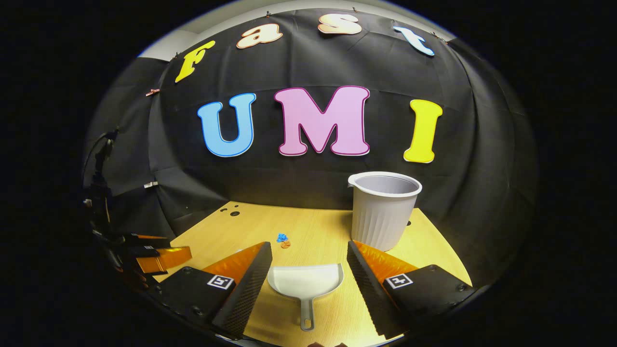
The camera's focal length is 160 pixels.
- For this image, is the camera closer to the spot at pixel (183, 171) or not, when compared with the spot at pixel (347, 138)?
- No.
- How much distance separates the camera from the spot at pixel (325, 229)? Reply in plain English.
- 23 inches.
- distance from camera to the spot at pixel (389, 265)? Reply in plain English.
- Looks like 3 inches.
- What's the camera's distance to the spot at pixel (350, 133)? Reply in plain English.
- 21 inches from the camera.
